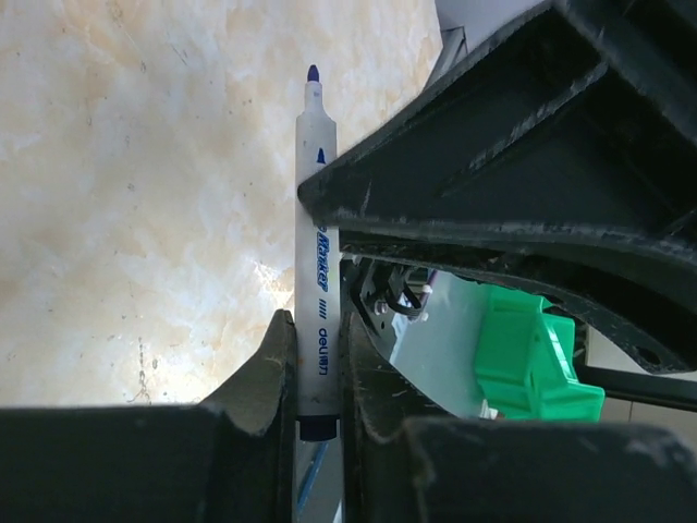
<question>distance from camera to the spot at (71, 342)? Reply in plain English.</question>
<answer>Relative to the camera, the spot at (71, 342) sits at a depth of 16.9 cm.</answer>
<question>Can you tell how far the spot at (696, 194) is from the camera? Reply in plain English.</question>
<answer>The distance between the lens and the spot at (696, 194) is 10.8 cm.</answer>
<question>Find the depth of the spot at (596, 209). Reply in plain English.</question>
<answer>Measured from the camera, the spot at (596, 209) is 11.4 cm away.</answer>
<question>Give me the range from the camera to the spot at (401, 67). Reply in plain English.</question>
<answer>The photo places the spot at (401, 67) at a depth of 43.5 cm.</answer>
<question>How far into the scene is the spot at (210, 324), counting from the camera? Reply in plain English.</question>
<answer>The camera is separated from the spot at (210, 324) by 23.3 cm.</answer>
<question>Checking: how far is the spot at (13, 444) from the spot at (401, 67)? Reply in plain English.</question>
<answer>Straight-line distance, the spot at (13, 444) to the spot at (401, 67): 45.2 cm.</answer>
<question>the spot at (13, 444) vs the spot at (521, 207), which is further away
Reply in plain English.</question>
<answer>Of the spot at (13, 444) and the spot at (521, 207), the one sitting further away is the spot at (521, 207).</answer>
